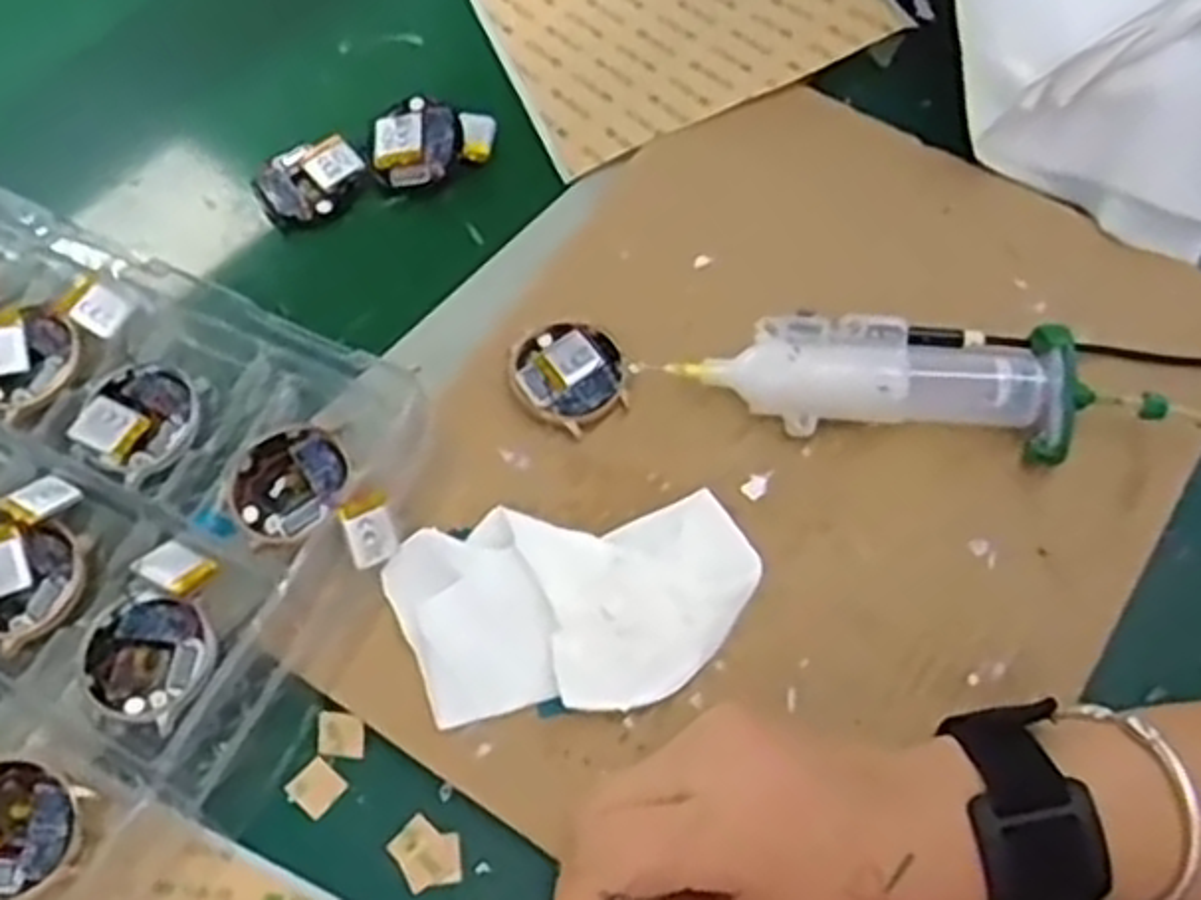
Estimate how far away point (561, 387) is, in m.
0.453
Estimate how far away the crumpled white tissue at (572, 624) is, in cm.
40.7
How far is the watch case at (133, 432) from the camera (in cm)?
43.6
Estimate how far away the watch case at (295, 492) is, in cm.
41.5
